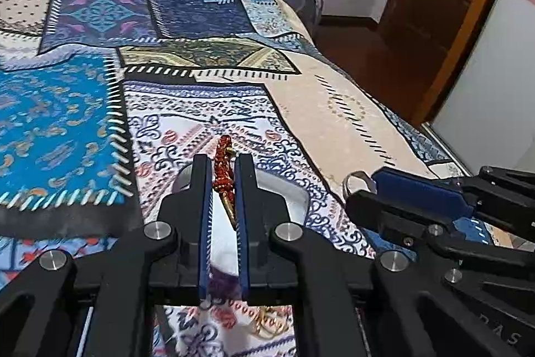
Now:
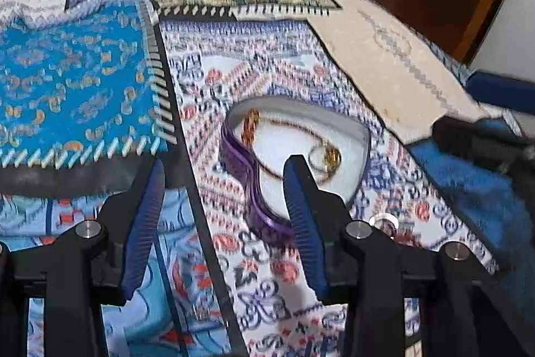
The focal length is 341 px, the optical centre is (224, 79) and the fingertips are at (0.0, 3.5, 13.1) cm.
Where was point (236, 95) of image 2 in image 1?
[189, 156]
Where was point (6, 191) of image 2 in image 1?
out of view
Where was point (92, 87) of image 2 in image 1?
[58, 136]
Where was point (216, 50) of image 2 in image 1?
[175, 110]
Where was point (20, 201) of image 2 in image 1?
out of view
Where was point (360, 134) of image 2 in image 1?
[302, 197]
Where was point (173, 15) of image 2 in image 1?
[137, 73]
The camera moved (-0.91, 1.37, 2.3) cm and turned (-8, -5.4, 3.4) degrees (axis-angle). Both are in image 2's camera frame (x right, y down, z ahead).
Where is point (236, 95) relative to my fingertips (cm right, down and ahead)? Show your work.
In image 1: (189, 156)
Lens distortion: too large to triangulate
Depth ~ 27.2 cm
Right of the camera = (x - centre x) * depth / focal length = (236 - 224) * 27.2 / 341 = 1.0 cm
Down from the camera = (y - centre y) * depth / focal length = (95 - 79) * 27.2 / 341 = 1.3 cm
From the fingertips = (right, down, depth) - fingertips = (1.0, 1.3, 27.2) - (0.0, 3.5, 13.1) = (1.0, -2.2, 14.1) cm
Is that point where the fingertips would close? no
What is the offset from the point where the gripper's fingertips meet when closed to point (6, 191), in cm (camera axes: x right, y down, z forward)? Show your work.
In image 1: out of view, so can't triangulate
Depth ~ 17.9 cm
Right of the camera ~ -14.2 cm
Down from the camera ~ 7.3 cm
From the fingertips = (right, down, depth) - fingertips = (-14.2, 7.3, 17.9) - (0.0, 3.5, 13.1) = (-14.2, 3.8, 4.8) cm
Is that point where the fingertips would close? no
